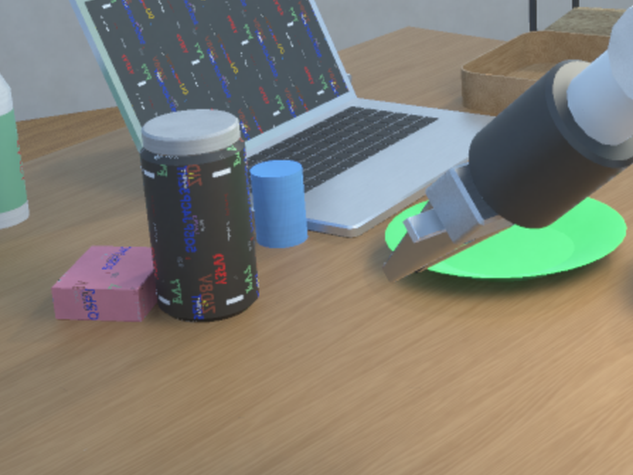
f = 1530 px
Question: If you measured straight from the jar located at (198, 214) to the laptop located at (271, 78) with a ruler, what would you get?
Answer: 0.47m

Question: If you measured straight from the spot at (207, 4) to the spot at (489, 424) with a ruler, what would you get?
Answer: 0.69m

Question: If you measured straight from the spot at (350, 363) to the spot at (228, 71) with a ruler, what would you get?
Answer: 0.53m

